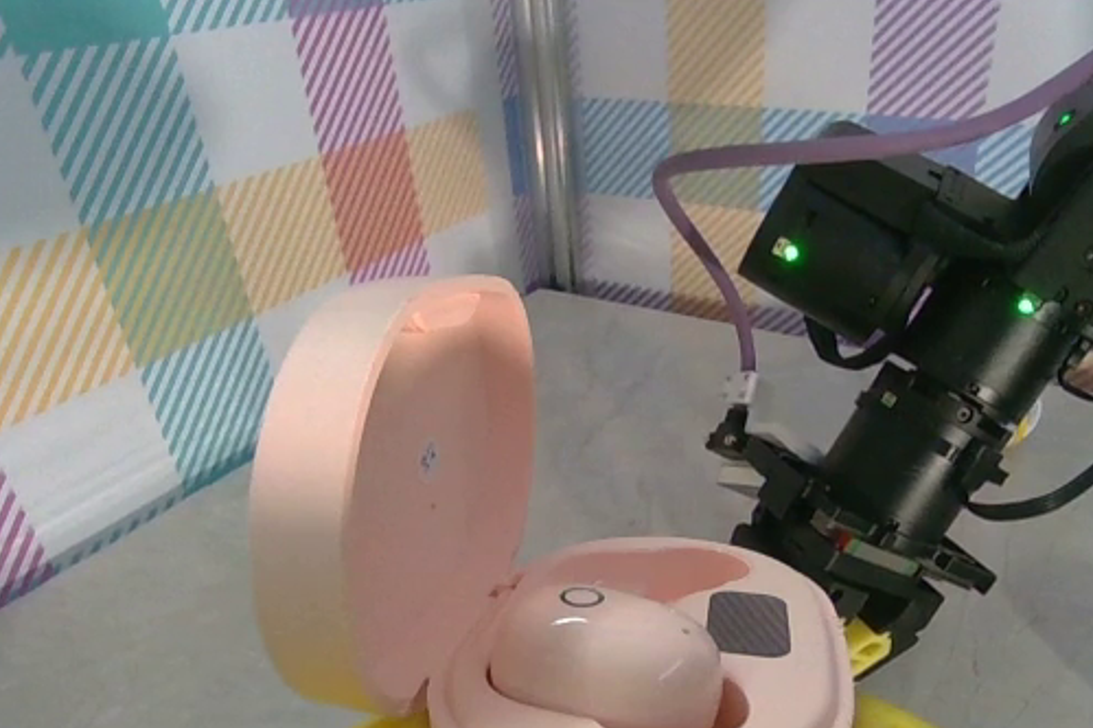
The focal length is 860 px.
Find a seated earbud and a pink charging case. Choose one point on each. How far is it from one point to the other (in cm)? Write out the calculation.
Seated earbud: pixel (610, 656), depth ≈ 7.2 cm
Pink charging case: pixel (395, 452), depth ≈ 7.9 cm
Gap in the image plane ≈ 2.6 cm
Depth gap = 7.9 − 7.2 = 0.7 cm
Straight-line distance = √(gap in the image plane² + depth gap²) = √(2.6² + 0.7²) = 2.7 cm
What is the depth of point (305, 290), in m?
0.618
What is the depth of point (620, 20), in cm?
73.8
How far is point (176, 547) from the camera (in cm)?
49.5
